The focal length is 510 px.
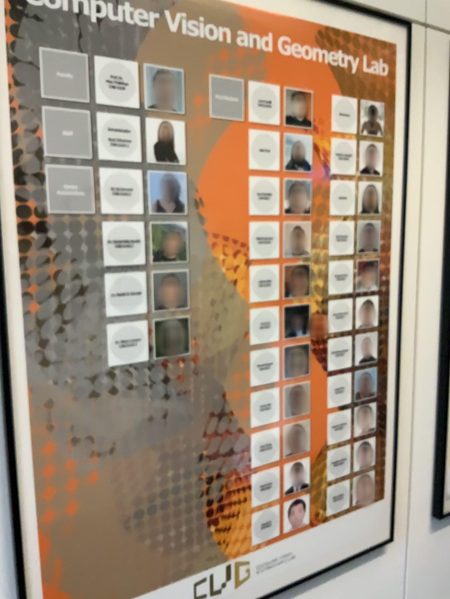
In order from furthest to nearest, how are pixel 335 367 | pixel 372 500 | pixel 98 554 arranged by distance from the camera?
pixel 372 500, pixel 335 367, pixel 98 554

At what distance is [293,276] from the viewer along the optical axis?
107cm

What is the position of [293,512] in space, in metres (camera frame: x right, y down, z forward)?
(0.16, 0.50, 1.15)

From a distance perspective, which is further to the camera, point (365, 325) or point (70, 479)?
point (365, 325)

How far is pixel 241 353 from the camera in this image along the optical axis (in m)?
1.03

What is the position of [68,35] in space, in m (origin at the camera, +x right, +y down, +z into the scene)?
(-0.25, -0.41, 0.80)

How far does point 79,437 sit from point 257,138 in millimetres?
651

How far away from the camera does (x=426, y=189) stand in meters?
1.29

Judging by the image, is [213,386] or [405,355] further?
[405,355]

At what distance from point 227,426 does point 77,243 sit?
47 cm

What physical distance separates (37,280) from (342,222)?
0.66 meters

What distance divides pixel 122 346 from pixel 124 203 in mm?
250

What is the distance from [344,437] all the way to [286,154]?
0.67 metres

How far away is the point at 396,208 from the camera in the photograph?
1.24 meters

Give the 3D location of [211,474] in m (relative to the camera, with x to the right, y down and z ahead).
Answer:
(-0.03, 0.37, 1.02)

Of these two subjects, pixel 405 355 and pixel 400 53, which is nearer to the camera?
pixel 400 53

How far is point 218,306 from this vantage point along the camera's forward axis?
39.0 inches

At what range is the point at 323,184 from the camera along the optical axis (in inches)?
43.1

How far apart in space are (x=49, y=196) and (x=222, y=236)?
328 mm

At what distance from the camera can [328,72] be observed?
1.07m

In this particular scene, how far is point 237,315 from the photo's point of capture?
1012 millimetres

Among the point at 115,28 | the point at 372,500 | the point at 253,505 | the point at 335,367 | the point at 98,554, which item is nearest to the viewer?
the point at 115,28

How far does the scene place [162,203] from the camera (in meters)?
0.91
